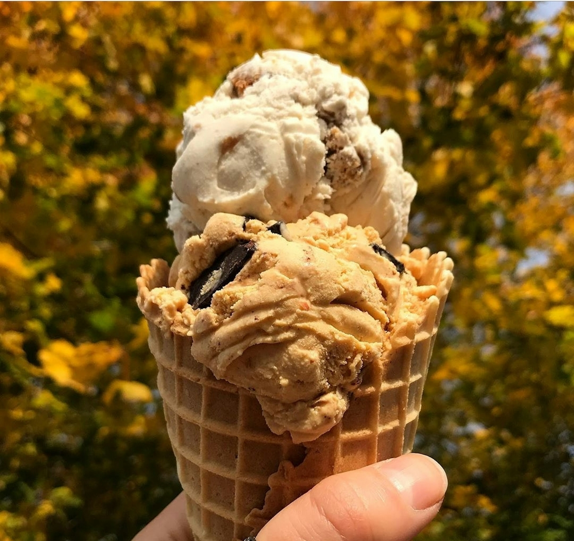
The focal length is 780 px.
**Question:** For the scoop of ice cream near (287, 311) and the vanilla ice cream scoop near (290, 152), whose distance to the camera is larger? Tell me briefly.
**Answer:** Looks like the vanilla ice cream scoop.

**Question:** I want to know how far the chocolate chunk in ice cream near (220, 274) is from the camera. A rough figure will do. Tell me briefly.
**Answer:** That's 7 inches.

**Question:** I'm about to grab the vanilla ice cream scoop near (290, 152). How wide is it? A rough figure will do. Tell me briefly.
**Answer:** Best guess: 2 inches.

